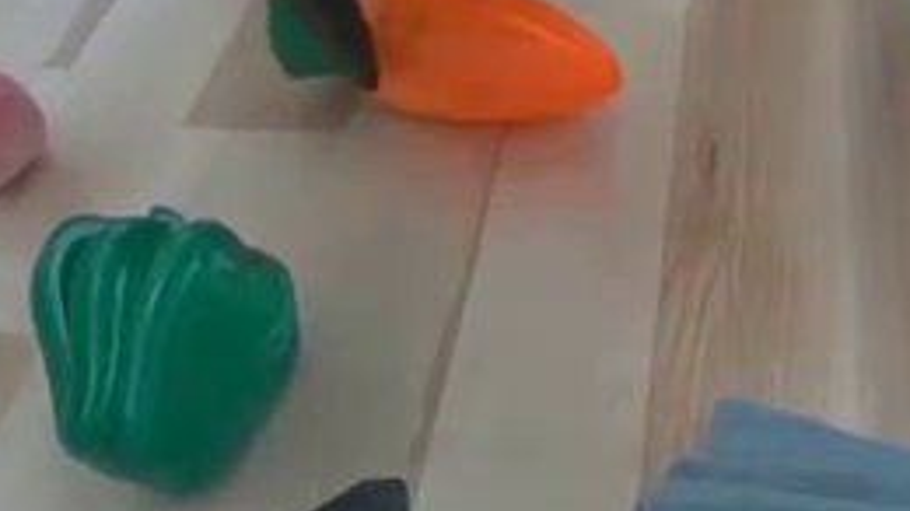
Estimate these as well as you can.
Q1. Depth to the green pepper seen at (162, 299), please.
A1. 8.4 in

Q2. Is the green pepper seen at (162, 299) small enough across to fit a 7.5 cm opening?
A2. yes

